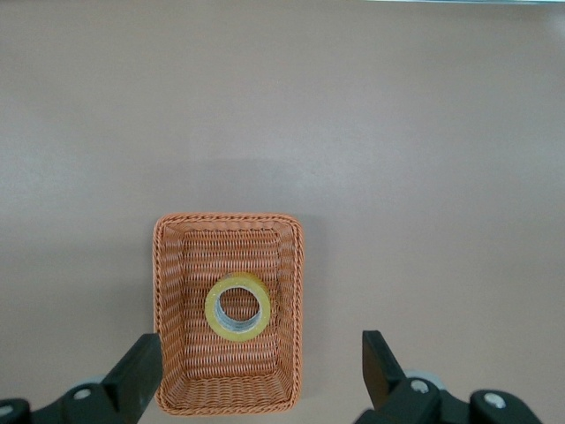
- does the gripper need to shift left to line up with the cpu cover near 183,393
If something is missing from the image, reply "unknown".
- unknown
